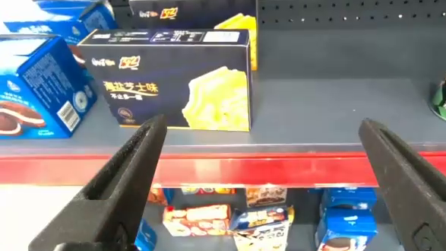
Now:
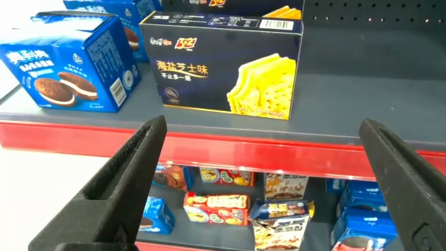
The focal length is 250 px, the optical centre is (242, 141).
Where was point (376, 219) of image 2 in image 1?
[356, 218]
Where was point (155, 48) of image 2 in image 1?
[99, 69]
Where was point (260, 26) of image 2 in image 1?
[204, 39]
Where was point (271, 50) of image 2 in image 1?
[218, 63]
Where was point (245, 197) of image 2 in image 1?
[225, 207]
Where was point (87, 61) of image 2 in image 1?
[25, 88]
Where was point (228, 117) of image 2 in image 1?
[188, 133]
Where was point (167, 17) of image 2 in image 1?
[108, 35]
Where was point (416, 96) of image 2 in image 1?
[378, 95]
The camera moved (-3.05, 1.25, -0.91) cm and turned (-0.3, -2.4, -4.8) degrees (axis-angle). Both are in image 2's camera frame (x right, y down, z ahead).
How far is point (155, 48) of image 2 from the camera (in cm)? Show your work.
In image 1: (99, 69)
Lens distortion: small
With the camera's turn undone = (99, 69) rotated by (0.3, 2.4, 4.8) degrees = (119, 58)
Shift in x = 119 − 155 = -36 px
Pixels from centre = 119 − 242 = -123 px
Depth = (focal length × move right − pixels from centre × move ahead) ÷ shift = (250 × (-3.05) − (-123) × (-0.91)) ÷ (-36) = (-762.5 − 111.93) ÷ (-36) = -874.43 ÷ (-36) = 24.3 cm
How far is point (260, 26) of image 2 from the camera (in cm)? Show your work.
In image 1: (204, 39)
Lens distortion: small
With the camera's turn undone = (204, 39) rotated by (0.3, 2.4, 4.8) degrees = (223, 36)
Shift in x = 223 − 260 = -37 px
Pixels from centre = 223 − 242 = -19 px
Depth = (focal length × move right − pixels from centre × move ahead) ÷ shift = (250 × (-3.05) − (-19) × (-0.91)) ÷ (-37) = (-762.5 − 17.29) ÷ (-37) = -779.79 ÷ (-37) = 21.1 cm
